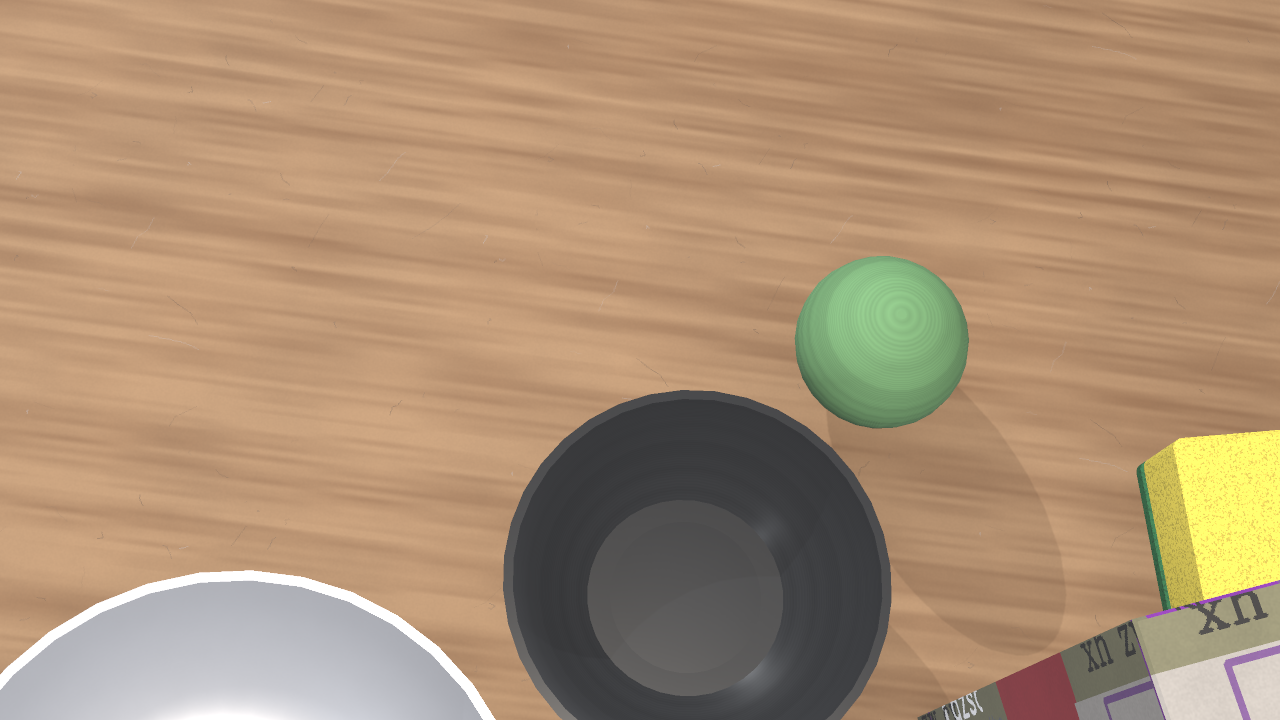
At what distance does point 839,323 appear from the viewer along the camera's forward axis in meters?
0.58

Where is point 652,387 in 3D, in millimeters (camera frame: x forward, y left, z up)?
(618, -4, -9)

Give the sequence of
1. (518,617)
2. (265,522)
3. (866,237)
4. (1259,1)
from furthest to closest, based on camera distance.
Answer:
(1259,1) → (866,237) → (265,522) → (518,617)

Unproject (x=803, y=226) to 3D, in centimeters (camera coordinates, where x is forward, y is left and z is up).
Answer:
(64.1, -5.7, 4.7)

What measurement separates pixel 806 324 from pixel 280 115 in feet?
0.65

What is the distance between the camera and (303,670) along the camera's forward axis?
1.847 ft

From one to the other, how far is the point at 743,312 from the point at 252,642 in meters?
0.20

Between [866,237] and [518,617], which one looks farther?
[866,237]

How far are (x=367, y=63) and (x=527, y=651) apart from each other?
0.22 meters

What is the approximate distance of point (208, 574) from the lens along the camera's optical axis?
21.41 inches

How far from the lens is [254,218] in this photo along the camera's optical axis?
0.62m

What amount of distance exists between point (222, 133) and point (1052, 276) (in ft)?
0.97

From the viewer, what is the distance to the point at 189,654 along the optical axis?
558 mm

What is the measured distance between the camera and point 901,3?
2.206ft

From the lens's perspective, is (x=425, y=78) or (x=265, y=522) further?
(x=425, y=78)

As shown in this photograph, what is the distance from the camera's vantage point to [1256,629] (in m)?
0.41

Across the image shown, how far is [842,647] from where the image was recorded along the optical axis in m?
0.57
